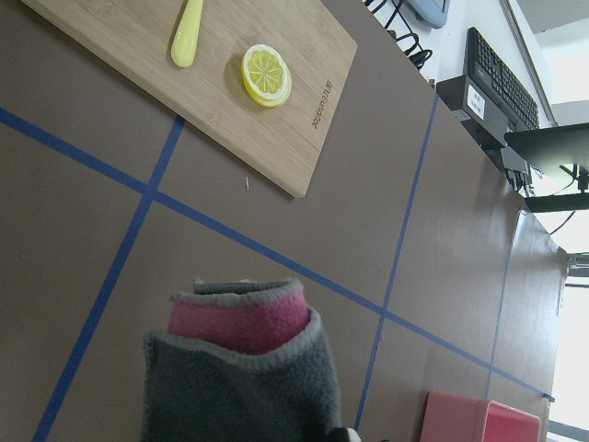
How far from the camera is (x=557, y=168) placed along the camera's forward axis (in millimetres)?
947

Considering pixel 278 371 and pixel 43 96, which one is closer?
pixel 278 371

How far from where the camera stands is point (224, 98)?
437 millimetres

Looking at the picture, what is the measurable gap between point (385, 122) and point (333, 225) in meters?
0.196

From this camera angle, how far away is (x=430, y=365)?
72.0 centimetres

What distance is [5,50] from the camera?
12.72 inches

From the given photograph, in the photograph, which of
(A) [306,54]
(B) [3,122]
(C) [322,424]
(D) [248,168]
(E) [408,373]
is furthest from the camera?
(E) [408,373]

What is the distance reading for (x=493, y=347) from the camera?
2.912 ft

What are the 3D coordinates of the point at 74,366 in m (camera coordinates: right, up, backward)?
(-0.181, -0.118, -0.350)

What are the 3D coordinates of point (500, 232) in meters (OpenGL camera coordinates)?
(0.442, -0.019, -0.921)

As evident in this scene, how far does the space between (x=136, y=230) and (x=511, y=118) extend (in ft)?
3.566

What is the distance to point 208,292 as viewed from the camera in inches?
8.14

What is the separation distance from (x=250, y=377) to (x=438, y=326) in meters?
0.645

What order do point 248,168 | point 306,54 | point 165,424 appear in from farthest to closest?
point 306,54 > point 248,168 > point 165,424

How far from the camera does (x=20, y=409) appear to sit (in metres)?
0.324

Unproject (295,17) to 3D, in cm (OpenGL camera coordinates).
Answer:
(0.1, 24.4, -50.8)

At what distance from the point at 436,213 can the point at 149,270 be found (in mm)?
520

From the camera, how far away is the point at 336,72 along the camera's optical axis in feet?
1.823

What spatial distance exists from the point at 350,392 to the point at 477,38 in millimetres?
924

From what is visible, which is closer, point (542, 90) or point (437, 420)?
point (437, 420)

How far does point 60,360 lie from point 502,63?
1244mm

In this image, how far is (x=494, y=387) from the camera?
0.887m

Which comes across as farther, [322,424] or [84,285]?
[84,285]
